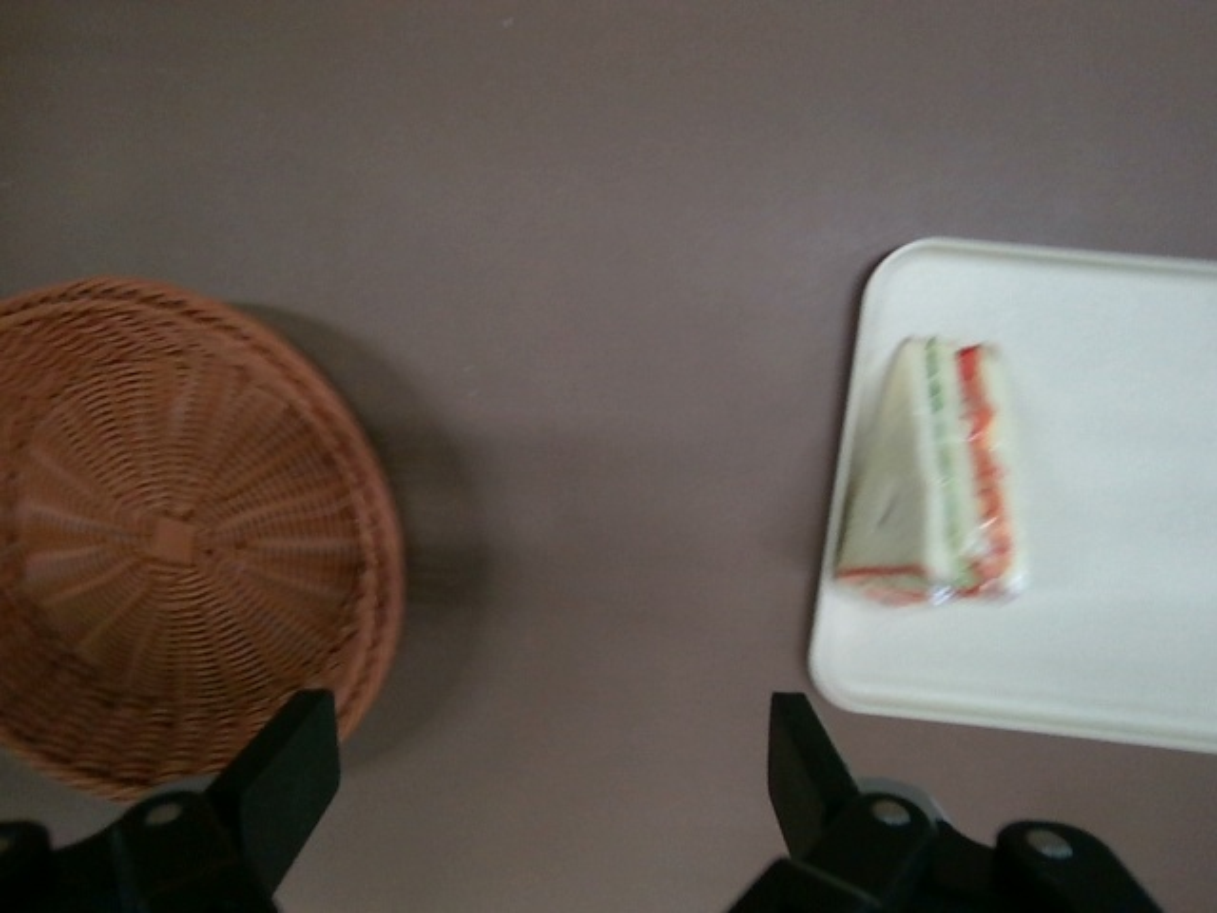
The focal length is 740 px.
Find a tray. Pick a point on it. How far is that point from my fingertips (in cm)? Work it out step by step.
Where the fingertips would meet: pixel (558, 702), depth ~ 16.3 cm
Tray: pixel (1105, 651), depth ~ 42.0 cm
Forward = object depth - fingertip depth = 42.0 - 16.3 = 25.7 cm
Right of the fingertips ~ 29.4 cm
Down from the fingertips ~ 5.4 cm
Distance = sqrt(forward**2 + right**2 + down**2) = sqrt(25.7**2 + 29.4**2 + 5.4**2) = 39.4 cm
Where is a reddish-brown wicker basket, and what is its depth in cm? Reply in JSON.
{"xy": [204, 560], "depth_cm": 43.1}
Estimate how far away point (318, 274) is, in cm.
41.6
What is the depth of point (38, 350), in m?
0.395
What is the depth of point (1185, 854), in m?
0.440
